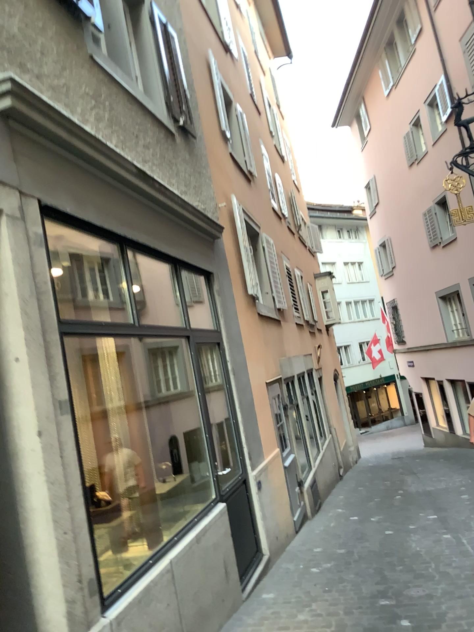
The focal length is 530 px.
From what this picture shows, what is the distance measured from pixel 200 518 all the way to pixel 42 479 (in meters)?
1.90

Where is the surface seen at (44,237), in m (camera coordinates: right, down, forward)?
(-1.06, -0.42, 2.89)

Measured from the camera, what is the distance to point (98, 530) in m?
2.86

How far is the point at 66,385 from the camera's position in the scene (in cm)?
278

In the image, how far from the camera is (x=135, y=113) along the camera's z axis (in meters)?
4.44

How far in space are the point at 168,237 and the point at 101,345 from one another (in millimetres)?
1120

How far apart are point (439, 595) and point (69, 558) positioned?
9.57 feet

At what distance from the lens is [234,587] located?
4410 millimetres

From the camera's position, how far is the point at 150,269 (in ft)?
15.0

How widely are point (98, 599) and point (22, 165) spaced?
7.53 feet

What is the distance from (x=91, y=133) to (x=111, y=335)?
1366 mm

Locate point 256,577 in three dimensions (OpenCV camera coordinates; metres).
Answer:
(0.18, 2.46, 4.90)

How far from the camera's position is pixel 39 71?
10.3 ft

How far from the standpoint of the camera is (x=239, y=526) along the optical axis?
15.6 feet

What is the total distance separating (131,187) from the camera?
4.04 metres

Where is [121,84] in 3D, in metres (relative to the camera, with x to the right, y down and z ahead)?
(-0.95, -1.87, 4.27)

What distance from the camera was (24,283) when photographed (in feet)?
8.57

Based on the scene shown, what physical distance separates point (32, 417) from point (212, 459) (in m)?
2.46
